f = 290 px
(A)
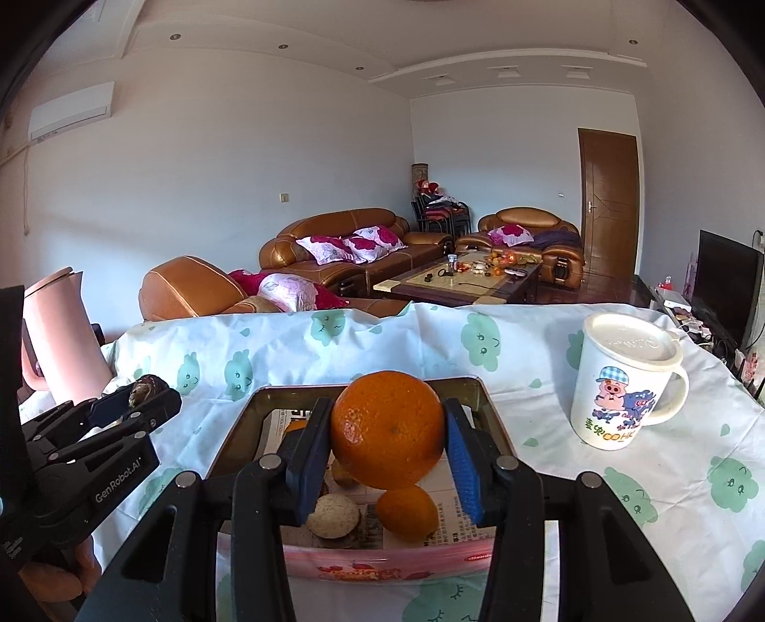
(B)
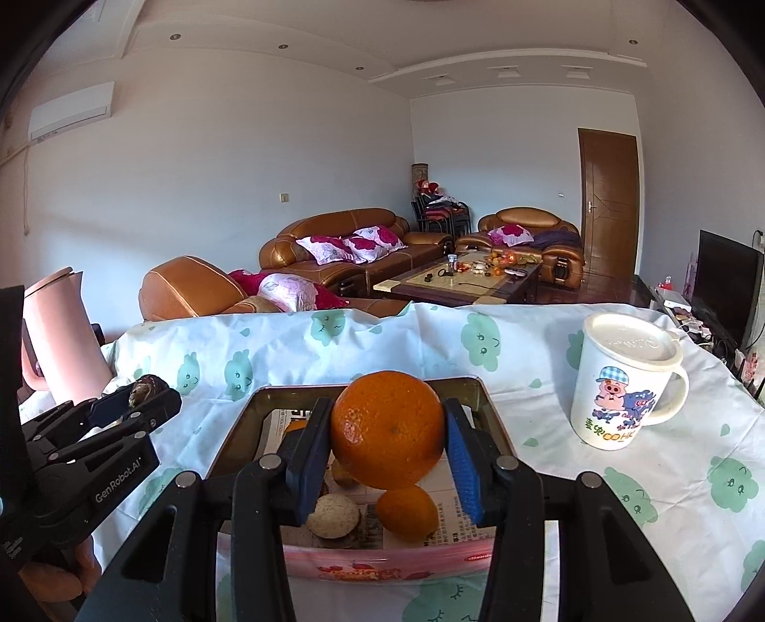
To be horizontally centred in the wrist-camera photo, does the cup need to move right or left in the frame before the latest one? left
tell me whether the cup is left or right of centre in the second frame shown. right
